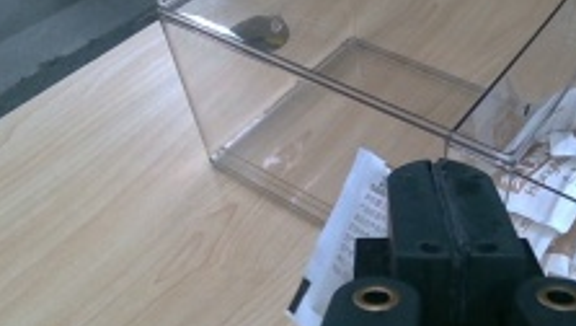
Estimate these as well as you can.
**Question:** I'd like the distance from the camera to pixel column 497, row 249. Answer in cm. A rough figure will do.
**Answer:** 8

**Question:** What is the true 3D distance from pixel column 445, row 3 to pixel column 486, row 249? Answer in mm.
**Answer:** 303

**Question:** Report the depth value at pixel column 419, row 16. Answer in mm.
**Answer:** 372

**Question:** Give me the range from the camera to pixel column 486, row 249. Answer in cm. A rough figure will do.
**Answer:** 8

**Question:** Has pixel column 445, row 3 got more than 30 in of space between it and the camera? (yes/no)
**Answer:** No

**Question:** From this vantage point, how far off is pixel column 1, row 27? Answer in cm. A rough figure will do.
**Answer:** 168

